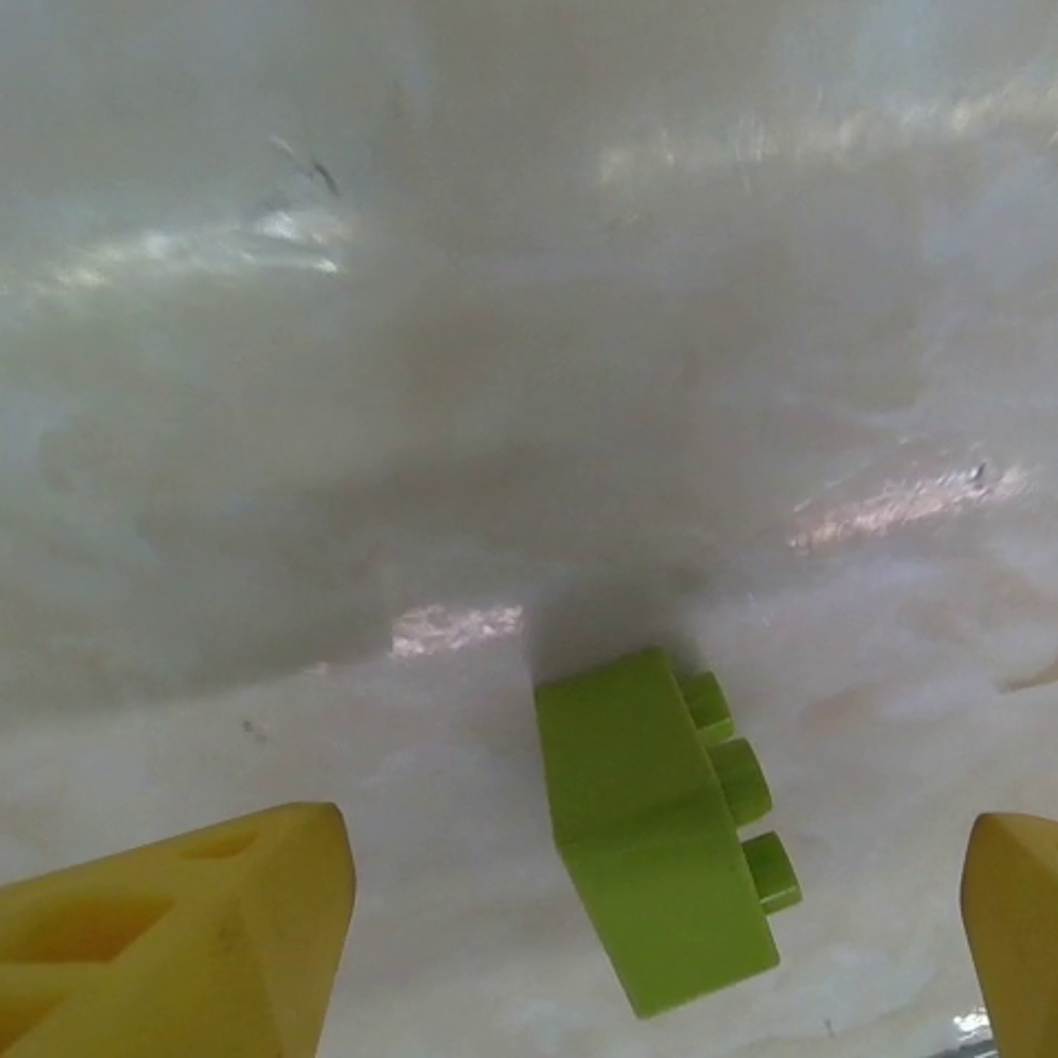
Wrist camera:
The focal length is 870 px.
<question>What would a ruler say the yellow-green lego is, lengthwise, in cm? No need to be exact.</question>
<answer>4 cm.</answer>
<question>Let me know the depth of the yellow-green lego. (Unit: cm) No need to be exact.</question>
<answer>10 cm.</answer>
